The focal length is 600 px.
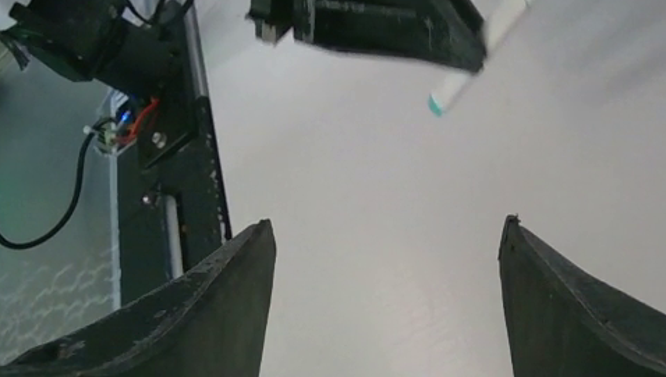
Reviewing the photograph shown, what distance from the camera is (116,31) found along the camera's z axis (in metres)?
0.546

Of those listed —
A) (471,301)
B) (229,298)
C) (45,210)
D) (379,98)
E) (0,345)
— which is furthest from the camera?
(45,210)

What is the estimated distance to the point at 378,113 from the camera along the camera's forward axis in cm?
42.3

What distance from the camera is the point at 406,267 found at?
36.3cm

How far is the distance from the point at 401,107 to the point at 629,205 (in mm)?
170

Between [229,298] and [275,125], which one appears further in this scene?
[275,125]

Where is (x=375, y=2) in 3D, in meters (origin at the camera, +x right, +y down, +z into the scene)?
(0.019, -0.082, 0.261)

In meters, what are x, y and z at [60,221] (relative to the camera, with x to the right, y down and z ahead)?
(-0.271, 0.033, 0.632)

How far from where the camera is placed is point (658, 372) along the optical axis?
63mm

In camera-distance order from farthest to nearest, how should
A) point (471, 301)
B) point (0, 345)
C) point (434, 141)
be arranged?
point (0, 345) → point (434, 141) → point (471, 301)

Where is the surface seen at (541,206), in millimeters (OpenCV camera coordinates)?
(115, 10, 322)

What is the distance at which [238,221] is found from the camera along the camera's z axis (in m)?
0.474

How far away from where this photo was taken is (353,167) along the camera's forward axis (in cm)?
41.9

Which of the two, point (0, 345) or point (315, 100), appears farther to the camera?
point (0, 345)

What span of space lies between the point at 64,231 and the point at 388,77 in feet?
1.242

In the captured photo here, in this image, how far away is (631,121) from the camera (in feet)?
1.001

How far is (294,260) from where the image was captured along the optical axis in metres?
0.422

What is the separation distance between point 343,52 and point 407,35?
32mm

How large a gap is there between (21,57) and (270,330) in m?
0.655

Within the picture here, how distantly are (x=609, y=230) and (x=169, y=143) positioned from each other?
1.282 ft

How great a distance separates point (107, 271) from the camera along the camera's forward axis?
0.548 metres

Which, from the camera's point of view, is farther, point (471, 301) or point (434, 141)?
point (434, 141)

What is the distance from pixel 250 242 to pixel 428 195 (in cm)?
25.5
